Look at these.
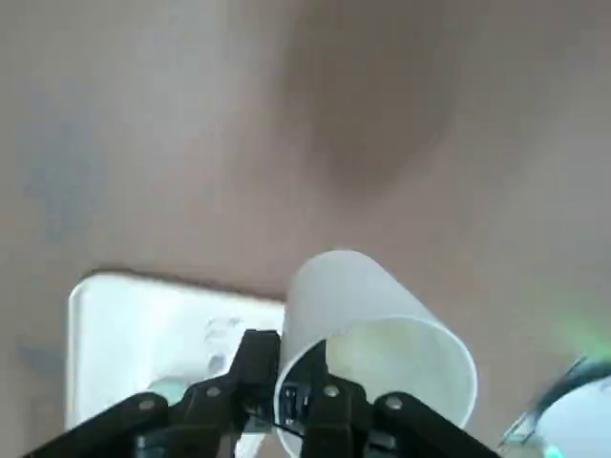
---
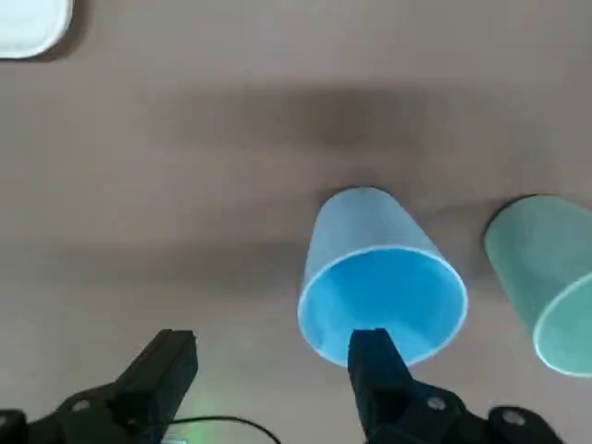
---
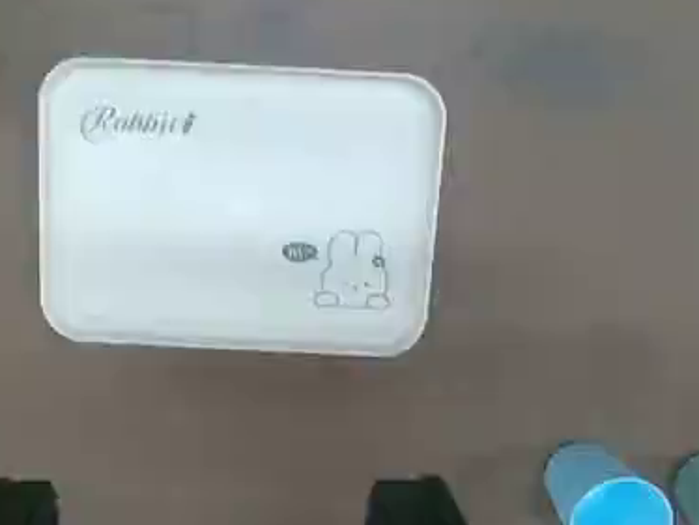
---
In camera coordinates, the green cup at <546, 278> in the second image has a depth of 16.7 centimetres.
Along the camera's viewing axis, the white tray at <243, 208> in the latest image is 56.0 centimetres out.
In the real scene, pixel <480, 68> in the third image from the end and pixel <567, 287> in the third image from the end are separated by 26.7 centimetres, point to point.
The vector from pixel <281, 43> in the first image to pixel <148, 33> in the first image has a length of 8.4 centimetres.
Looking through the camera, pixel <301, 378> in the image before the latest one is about 31.0 centimetres away.
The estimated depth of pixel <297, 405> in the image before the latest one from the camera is 33.0 centimetres.
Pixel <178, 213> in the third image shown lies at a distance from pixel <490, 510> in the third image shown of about 36.6 centimetres.
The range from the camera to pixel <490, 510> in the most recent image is 63.6 centimetres.
